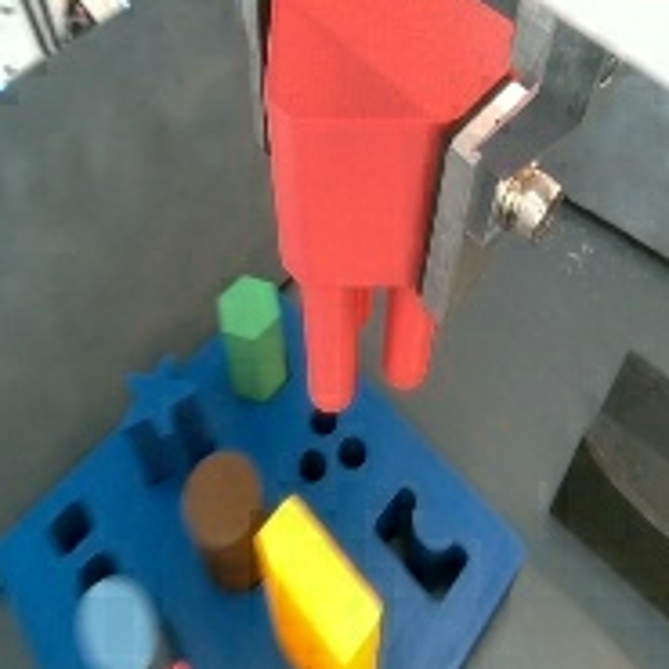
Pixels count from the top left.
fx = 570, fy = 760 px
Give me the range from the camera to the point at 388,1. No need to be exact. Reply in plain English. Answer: I'd estimate 131 millimetres.
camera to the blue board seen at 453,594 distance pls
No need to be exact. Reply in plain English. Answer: Around 323 millimetres.
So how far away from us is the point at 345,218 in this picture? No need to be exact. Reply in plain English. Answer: Around 132 millimetres.
